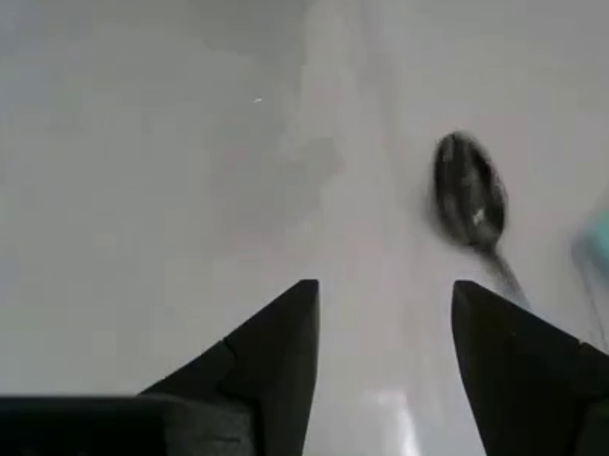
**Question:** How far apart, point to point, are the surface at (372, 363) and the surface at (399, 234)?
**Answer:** A straight line from the surface at (372, 363) to the surface at (399, 234) would be 7.6cm long.

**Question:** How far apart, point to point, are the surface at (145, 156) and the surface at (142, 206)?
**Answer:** A straight line from the surface at (145, 156) to the surface at (142, 206) would be 3.6cm long.

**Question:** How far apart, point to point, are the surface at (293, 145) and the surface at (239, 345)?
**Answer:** A straight line from the surface at (293, 145) to the surface at (239, 345) would be 24.5cm long.

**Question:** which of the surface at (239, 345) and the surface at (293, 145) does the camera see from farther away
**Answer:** Given the surface at (239, 345) and the surface at (293, 145), the farther one from the lens is the surface at (293, 145).

